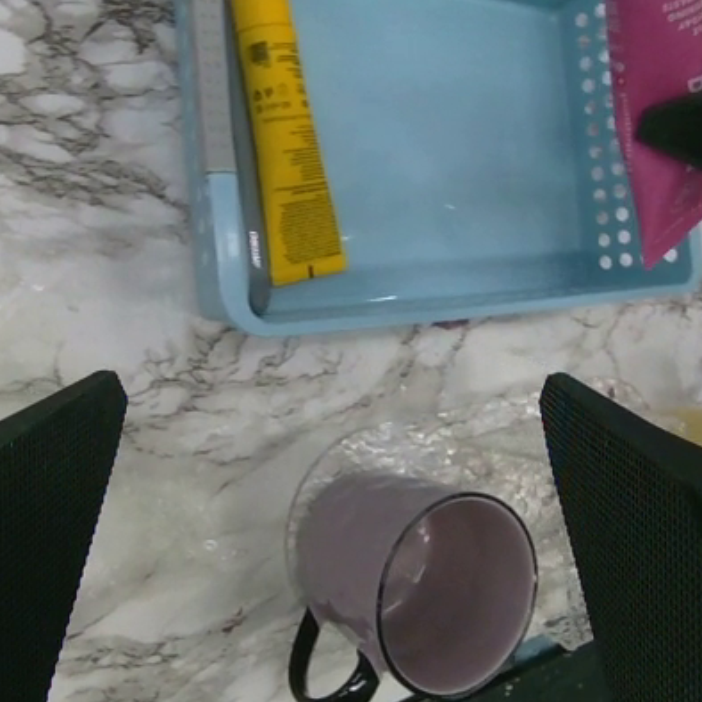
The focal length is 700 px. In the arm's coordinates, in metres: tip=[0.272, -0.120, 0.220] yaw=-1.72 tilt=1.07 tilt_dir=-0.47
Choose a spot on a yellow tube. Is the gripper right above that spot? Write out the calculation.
Yellow tube: at (303, 234)
Spot straight below the gripper: (128, 384)
Error right in the picture ≈ 0.081 m
Error up in the picture ≈ 0.077 m
Picture right, in the arm's axes = (cos(yaw), sin(yaw)) = (cos(-1.72), sin(-1.72)) = (-0.149, -0.989)
Picture up, in the arm's axes = (-sin(yaw), cos(yaw)) = (0.989, -0.149)
Move = error right × picture right + error up × picture up = 0.081 × (-0.149, -0.989) + 0.077 × (0.989, -0.149) = (0.064, -0.092) m
New position = tip + move = (0.272, -0.120) + (0.064, -0.092) = (0.336, -0.212) m
Length of the move = √(0.064² + (-0.092)²) = 0.112 m
Lined up (within 0.02 m)? 0.112 ≥ 0.02, so no
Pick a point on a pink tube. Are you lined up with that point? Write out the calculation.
Pink tube: at (654, 6)
Spot straight below the gripper: (128, 384)
Error right in the picture ≈ 0.127 m
Error up in the picture ≈ 0.126 m
Picture right, in the arm's axes = (cos(yaw), sin(yaw)) = (cos(-1.72), sin(-1.72)) = (-0.149, -0.989)
Picture up, in the arm's axes = (-sin(yaw), cos(yaw)) = (0.989, -0.149)
Move = error right × picture right + error up × picture up = 0.127 × (-0.149, -0.989) + 0.126 × (0.989, -0.149) = (0.106, -0.144) m
New position = tip + move = (0.272, -0.120) + (0.106, -0.144) = (0.378, -0.264) m
Length of the move = √(0.106² + (-0.144)²) = 0.179 m
Lined up (within 0.02 m)? 0.179 ≥ 0.02, so no
